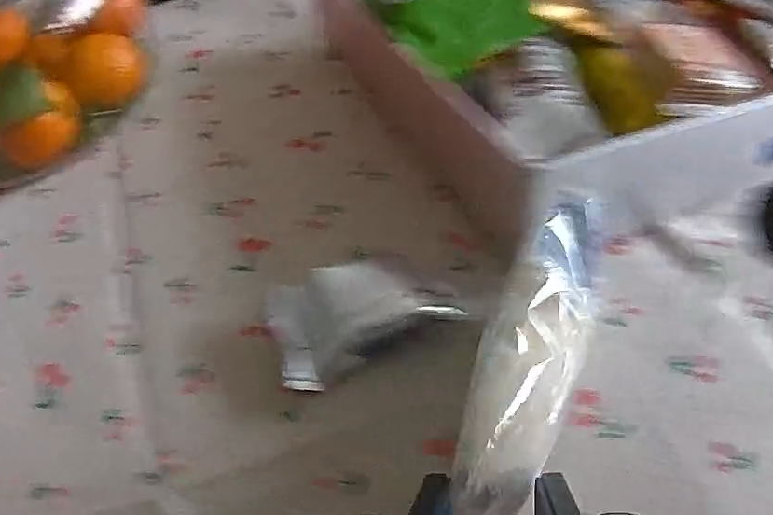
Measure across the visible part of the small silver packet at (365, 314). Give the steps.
Physical size ≈ 3.0 cm
Edges: (342, 264), (381, 347)
Size in the image = √((381 − 342)² + (347 − 264)²) = 92 px
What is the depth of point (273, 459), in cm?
18.9
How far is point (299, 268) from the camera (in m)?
0.235
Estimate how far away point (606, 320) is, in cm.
22.3
